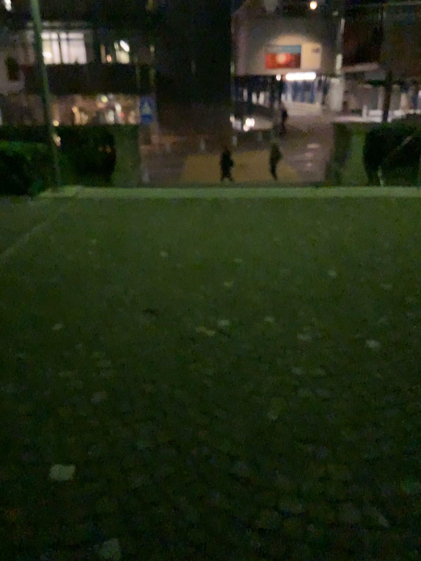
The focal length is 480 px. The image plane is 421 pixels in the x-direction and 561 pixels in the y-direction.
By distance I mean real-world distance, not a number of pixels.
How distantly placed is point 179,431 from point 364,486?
0.83 meters

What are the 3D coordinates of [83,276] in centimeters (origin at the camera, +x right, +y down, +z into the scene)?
(-111, 2, 418)

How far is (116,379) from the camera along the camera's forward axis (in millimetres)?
2658

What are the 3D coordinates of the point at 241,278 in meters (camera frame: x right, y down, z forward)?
(0.27, 0.03, 4.11)

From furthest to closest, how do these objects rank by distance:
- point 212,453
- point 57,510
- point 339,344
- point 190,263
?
point 190,263
point 339,344
point 212,453
point 57,510

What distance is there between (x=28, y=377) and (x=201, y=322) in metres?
1.19

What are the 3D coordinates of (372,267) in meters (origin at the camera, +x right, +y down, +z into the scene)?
(1.47, -0.06, 4.30)

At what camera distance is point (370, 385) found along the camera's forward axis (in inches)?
101

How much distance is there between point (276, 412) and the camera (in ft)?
7.78

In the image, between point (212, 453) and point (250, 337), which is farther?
point (250, 337)

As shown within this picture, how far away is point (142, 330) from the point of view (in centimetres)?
320

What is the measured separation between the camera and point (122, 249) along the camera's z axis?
16.1 ft

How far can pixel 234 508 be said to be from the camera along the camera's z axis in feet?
5.93

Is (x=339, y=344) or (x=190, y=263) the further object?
(x=190, y=263)

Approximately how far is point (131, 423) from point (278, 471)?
743mm

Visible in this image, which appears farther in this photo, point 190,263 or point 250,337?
point 190,263

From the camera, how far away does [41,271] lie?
4293 mm

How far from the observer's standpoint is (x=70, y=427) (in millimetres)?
2266

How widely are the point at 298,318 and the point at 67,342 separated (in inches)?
62.0

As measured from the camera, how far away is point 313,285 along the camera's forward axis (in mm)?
3936

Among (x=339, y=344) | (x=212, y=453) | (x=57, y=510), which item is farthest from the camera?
(x=339, y=344)

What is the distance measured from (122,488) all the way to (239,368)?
104 cm

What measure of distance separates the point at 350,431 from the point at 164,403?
0.92m
